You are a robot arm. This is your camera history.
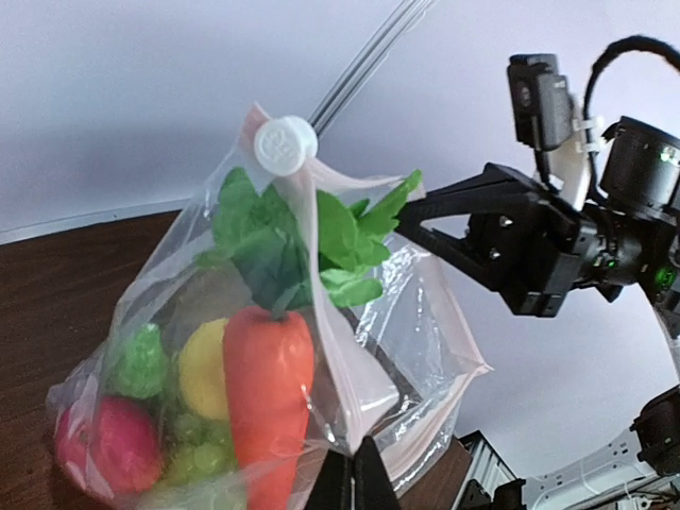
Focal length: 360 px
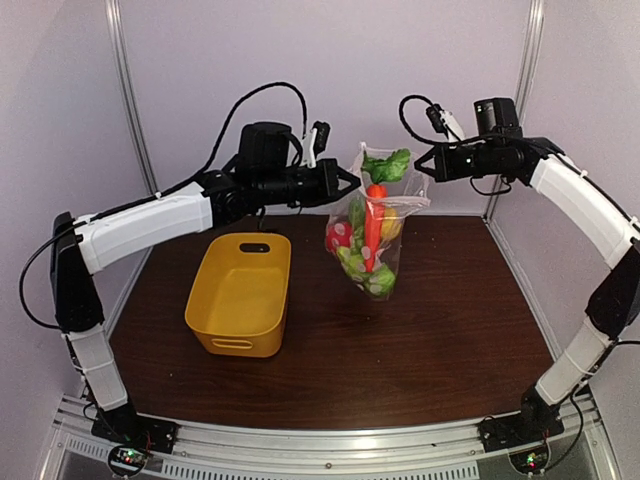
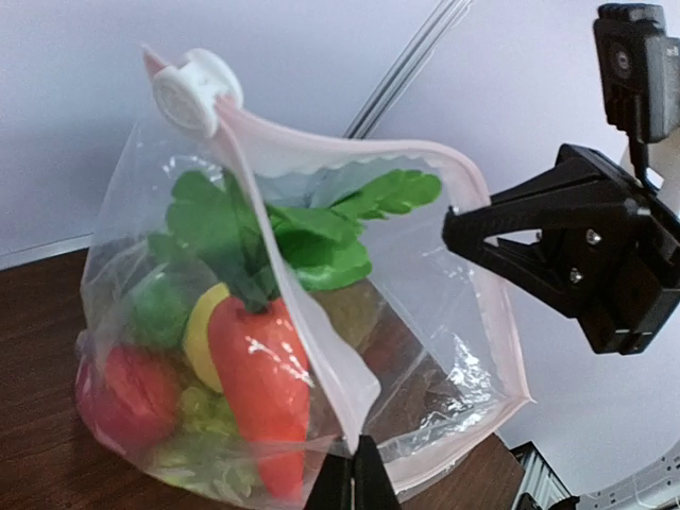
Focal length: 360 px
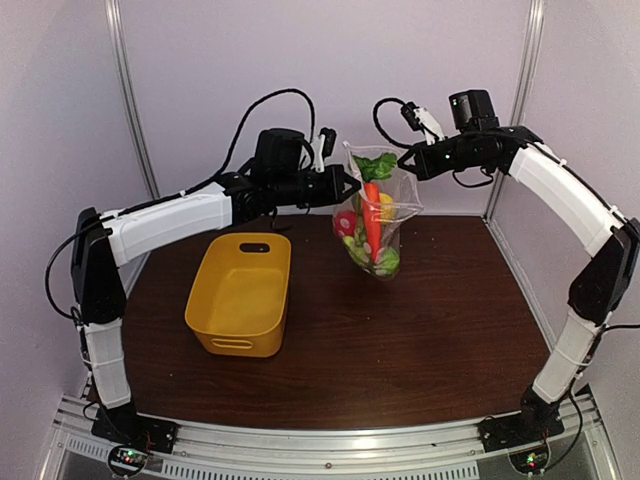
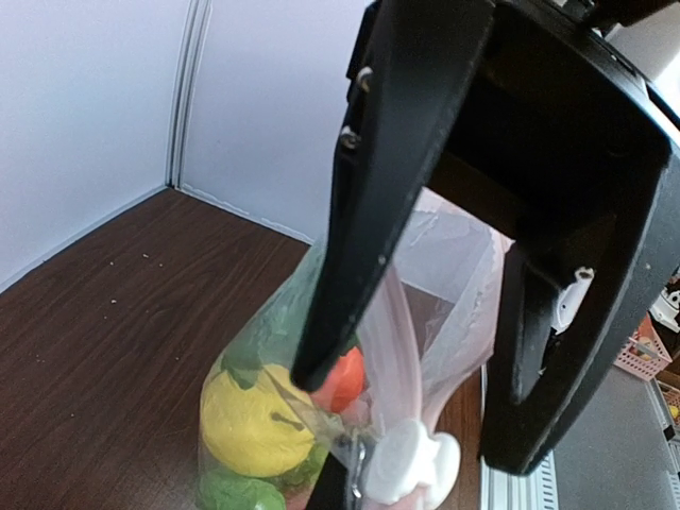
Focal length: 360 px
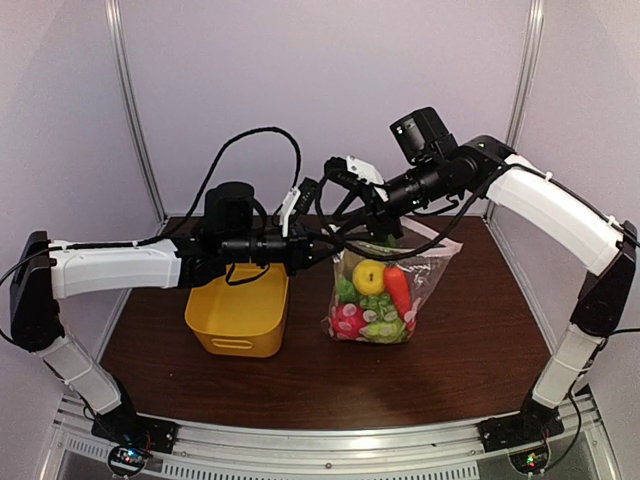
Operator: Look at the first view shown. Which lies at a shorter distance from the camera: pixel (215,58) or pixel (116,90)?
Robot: pixel (116,90)
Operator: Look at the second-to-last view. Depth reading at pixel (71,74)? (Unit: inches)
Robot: 14.6
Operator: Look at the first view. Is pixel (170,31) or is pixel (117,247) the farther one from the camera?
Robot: pixel (117,247)
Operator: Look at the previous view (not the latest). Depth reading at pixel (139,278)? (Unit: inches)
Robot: 18.7
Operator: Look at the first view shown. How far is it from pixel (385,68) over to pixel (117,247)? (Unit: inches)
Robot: 22.1
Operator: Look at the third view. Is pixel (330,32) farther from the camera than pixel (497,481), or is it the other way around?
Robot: pixel (497,481)
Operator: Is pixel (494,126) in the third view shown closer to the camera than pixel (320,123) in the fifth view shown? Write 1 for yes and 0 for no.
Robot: 1
